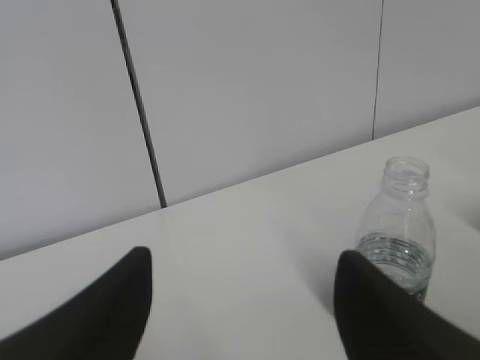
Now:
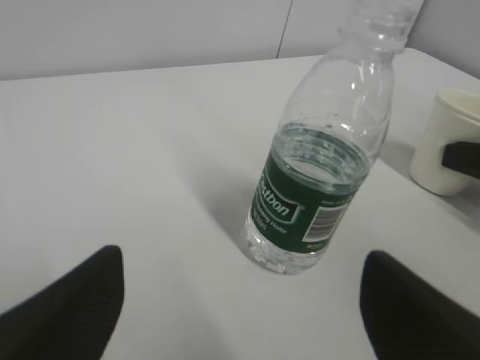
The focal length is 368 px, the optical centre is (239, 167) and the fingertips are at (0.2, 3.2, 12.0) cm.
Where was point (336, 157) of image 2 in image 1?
[410, 258]
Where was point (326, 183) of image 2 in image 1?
[405, 279]
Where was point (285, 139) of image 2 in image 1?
[366, 248]
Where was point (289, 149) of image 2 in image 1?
[371, 255]
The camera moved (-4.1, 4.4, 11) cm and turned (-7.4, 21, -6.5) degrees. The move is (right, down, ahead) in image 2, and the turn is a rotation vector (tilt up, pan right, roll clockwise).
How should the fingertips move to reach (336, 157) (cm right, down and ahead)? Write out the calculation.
Same point in image 1: (410, 258)
Lens distortion: small
Corrected for the turn = (410, 258) rotated by (7.4, -21, 6.5) degrees = (255, 212)
Disparity in x = 255 - 336 = -81 px
Pixels from centre = 255 - 239 = 16 px
Depth = (focal length * move right - pixels from centre * move ahead) / disparity = (368 * (-4.1) - 16 * 11) / (-81) = (-1508.8 - 176) / (-81) = -1684.8 / (-81) = 20.8 cm
Right of the camera = (x - centre x) * depth / focal length = (336 - 239) * 20.8 / 368 = 5.5 cm
Down from the camera = (y - centre y) * depth / focal length = (157 - 167) * 20.8 / 368 = -0.6 cm
Offset = (right, down, depth) - fingertips = (5.5, -0.6, 20.8) - (0.2, 3.2, 12.0) = (5.3, -3.8, 8.8) cm
Between the fingers? no
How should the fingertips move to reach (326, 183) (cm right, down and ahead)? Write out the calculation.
Same point in image 1: (405, 279)
Lens distortion: small
Corrected for the turn = (405, 279) rotated by (7.4, -21, 6.5) degrees = (248, 230)
Disparity in x = 248 - 326 = -78 px
Pixels from centre = 248 - 239 = 9 px
Depth = (focal length * move right - pixels from centre * move ahead) / disparity = (368 * (-4.1) - 9 * 11) / (-78) = (-1508.8 - 99) / (-78) = -1607.8 / (-78) = 20.6 cm
Right of the camera = (x - centre x) * depth / focal length = (326 - 239) * 20.6 / 368 = 4.9 cm
Down from the camera = (y - centre y) * depth / focal length = (183 - 167) * 20.6 / 368 = 0.9 cm
Offset = (right, down, depth) - fingertips = (4.9, 0.9, 20.6) - (0.2, 3.2, 12.0) = (4.7, -2.3, 8.6) cm
Between the fingers? no
